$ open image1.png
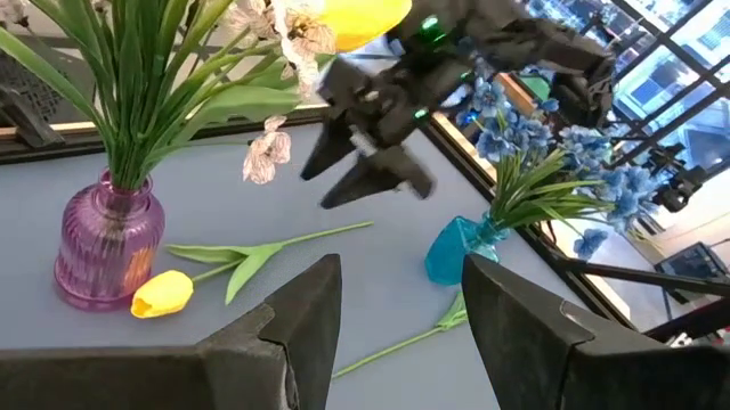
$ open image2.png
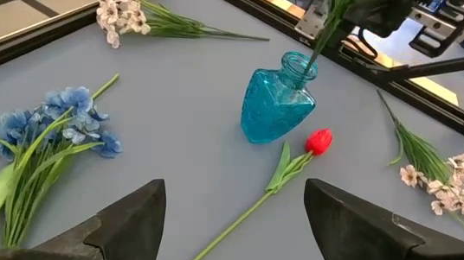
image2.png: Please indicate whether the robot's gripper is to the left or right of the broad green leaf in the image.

right

